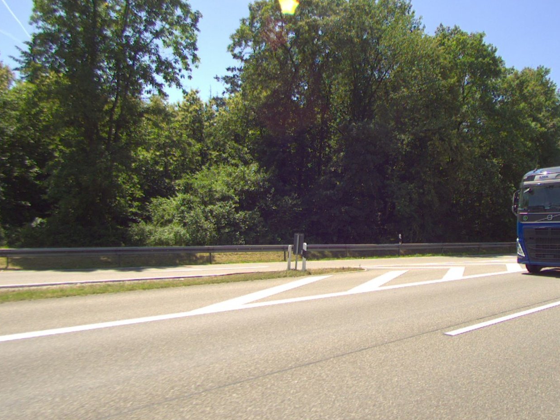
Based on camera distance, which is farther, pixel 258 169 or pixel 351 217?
pixel 258 169

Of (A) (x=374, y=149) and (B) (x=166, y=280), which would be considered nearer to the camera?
(B) (x=166, y=280)

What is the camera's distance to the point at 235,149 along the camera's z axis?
144 feet

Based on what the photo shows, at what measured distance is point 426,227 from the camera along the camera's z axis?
35.2m

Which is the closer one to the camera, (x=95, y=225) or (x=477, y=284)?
(x=477, y=284)

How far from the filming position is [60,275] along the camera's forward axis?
15193mm

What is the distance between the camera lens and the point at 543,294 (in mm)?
9896

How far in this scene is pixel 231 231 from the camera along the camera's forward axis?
99.4 feet

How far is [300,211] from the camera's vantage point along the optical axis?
33.5 metres

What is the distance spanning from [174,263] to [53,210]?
13808 millimetres

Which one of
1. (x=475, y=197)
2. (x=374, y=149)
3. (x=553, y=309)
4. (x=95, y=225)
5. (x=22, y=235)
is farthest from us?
(x=475, y=197)

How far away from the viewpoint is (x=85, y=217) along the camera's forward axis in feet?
97.3

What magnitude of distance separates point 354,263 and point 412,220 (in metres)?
16.5

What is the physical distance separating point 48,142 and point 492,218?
3950 centimetres

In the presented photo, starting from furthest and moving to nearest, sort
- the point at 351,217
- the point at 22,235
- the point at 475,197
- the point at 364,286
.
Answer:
the point at 475,197 → the point at 351,217 → the point at 22,235 → the point at 364,286

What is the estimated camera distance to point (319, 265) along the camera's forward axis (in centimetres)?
1883

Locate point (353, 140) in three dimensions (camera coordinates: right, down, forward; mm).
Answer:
(5723, -5166, 34345)

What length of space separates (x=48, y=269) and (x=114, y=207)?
13.0 m

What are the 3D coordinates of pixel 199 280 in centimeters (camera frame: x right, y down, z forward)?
(-219, 188, 1239)

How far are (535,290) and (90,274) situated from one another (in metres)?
13.6

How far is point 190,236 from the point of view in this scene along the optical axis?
2915cm

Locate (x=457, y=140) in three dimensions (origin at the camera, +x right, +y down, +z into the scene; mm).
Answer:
(12644, -4759, 31275)

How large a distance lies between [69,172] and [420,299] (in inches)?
891
